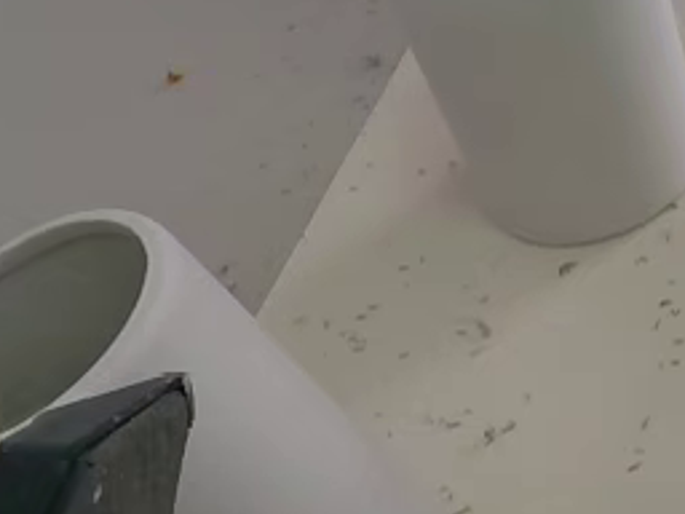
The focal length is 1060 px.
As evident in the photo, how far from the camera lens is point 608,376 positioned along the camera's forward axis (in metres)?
0.292

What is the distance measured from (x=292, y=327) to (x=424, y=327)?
5.2 centimetres

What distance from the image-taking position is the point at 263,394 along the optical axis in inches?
7.31

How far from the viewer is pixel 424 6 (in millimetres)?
290

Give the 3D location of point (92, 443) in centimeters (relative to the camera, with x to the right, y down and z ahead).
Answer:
(-2.0, 1.5, 8.5)

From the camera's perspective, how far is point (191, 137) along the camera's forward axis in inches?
19.29

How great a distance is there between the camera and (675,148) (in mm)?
319

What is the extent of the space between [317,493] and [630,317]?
0.479 ft

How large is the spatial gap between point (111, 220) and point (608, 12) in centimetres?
16.1

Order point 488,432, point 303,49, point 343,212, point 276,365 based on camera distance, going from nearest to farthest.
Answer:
1. point 276,365
2. point 488,432
3. point 343,212
4. point 303,49

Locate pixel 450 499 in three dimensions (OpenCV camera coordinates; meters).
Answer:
(0.030, 0.068, 0.287)

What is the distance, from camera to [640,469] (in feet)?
0.871

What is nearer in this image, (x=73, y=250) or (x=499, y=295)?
(x=73, y=250)

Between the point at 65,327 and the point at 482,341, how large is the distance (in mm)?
158

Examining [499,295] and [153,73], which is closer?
[499,295]

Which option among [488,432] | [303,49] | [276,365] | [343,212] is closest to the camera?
[276,365]

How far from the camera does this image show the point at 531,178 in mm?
317

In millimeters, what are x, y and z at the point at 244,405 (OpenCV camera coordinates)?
(-16, 26, 180)

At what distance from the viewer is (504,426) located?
0.971 feet

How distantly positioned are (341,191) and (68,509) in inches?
13.28

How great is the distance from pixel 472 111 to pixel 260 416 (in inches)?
6.04

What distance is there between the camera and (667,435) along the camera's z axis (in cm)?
27.0

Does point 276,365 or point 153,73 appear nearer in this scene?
point 276,365
